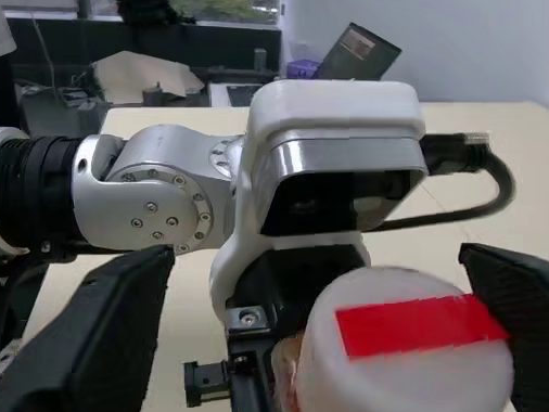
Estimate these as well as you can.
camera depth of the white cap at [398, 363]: 77 mm.
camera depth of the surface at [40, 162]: 194 mm.
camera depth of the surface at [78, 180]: 185 mm.
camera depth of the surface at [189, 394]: 118 mm.
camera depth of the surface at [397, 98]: 109 mm.
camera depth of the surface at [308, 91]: 105 mm.
